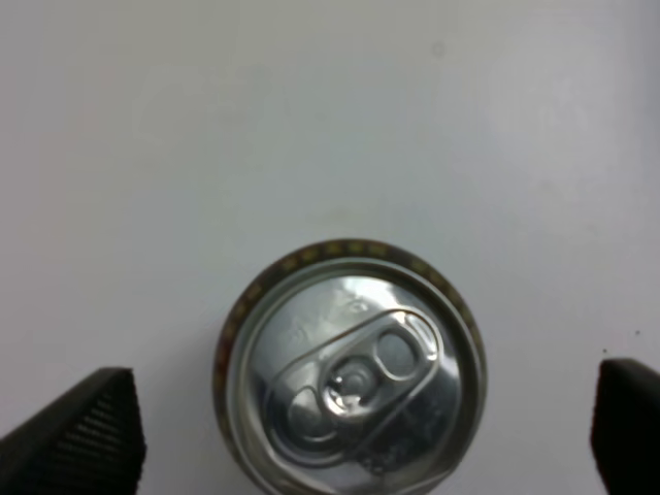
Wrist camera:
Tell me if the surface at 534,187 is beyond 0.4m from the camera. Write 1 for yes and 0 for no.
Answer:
0
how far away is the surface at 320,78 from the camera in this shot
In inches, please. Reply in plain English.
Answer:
The surface at 320,78 lies at roughly 9.6in from the camera.
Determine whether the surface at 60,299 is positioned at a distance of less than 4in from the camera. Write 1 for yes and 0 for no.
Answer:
0
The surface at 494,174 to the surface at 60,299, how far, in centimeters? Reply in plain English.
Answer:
The real-world distance between the surface at 494,174 and the surface at 60,299 is approximately 16.8cm.
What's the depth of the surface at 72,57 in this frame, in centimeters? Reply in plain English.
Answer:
The distance between the lens and the surface at 72,57 is 24.6cm.
